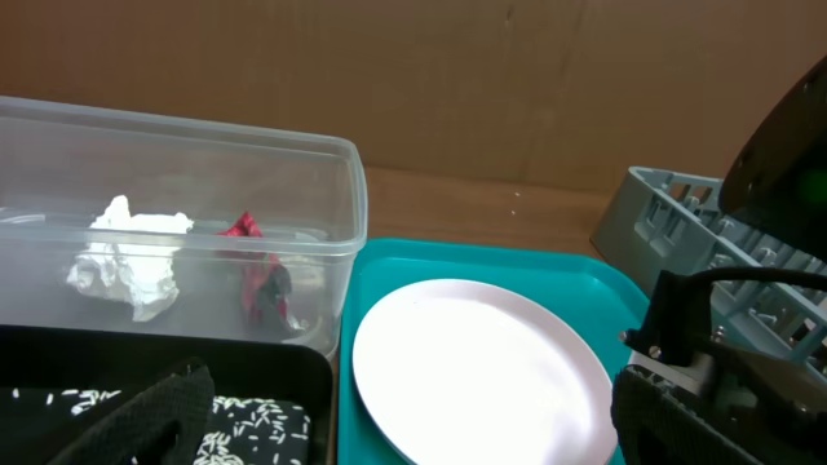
L/R offset to the large teal serving tray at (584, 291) from the tips? Give it in cm. Reply in plain English.
Answer: It comes to 17.6 centimetres right.
Estimate the gripper-frame move that brings the fingertips to the plate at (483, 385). Give it in cm. Reply in plain English.
Answer: It's 4.9 centimetres right, 15.6 centimetres down and 14.9 centimetres forward.
Camera-to-large teal serving tray range? Give it in cm. Reply in plain English.
Answer: The camera is 43.6 centimetres from the large teal serving tray.
Does the end effector need a leftward or rightward shift to align with the white tissue? Reply in plain English.
Answer: Left, judging by the image.
Is the white tissue beyond where the jaws end up after a 30 centimetres advance along their pointing direction? Write 1 for yes and 0 for no.
Answer: 0
